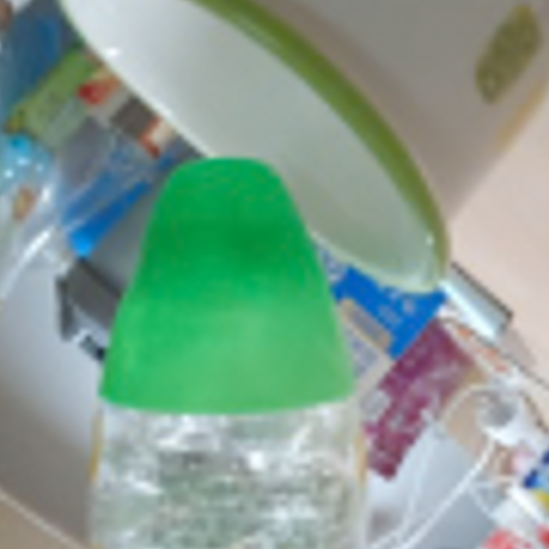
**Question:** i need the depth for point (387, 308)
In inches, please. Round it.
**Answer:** Close to 17 in.

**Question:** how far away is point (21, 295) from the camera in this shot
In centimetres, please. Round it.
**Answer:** Around 62 cm.

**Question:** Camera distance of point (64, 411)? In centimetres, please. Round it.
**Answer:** Looks like 64 cm.

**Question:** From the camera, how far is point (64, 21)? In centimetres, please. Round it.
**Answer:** Somewhere near 37 cm.

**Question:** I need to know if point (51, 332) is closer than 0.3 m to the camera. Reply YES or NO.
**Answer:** NO.

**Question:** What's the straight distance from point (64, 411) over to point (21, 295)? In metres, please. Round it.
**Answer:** 0.16 m

